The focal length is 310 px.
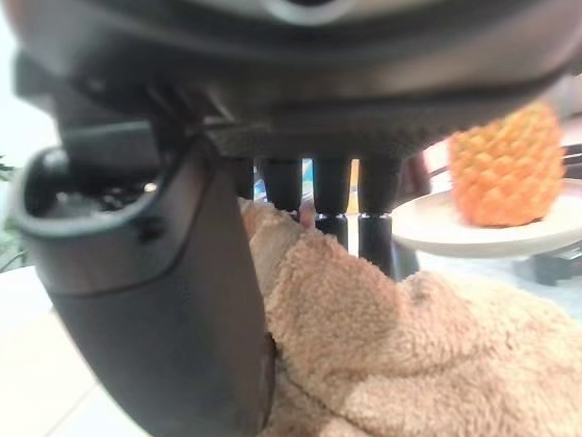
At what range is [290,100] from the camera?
51 mm

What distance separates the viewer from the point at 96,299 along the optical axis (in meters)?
0.045

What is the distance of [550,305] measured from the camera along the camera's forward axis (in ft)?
0.258

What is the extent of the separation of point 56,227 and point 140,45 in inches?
1.04

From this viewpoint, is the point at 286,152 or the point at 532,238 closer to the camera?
the point at 286,152

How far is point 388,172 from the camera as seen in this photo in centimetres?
11.1

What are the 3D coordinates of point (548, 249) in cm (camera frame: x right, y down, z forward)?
(18.2, 2.2, 21.4)

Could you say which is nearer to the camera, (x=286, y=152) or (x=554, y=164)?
(x=286, y=152)

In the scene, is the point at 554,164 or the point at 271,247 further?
the point at 554,164

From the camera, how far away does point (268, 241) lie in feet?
0.277

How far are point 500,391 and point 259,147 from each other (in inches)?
2.93

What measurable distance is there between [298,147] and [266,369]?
51 mm

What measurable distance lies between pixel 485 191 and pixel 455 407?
10.15 inches

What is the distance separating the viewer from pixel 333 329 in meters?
0.072

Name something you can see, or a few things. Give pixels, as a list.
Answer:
- pineapple (503, 162)
- white plate (463, 225)
- cloth (441, 370)

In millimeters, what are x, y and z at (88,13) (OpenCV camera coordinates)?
(-25, -26, 42)

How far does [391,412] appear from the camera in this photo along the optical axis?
65mm

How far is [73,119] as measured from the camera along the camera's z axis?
0.157ft
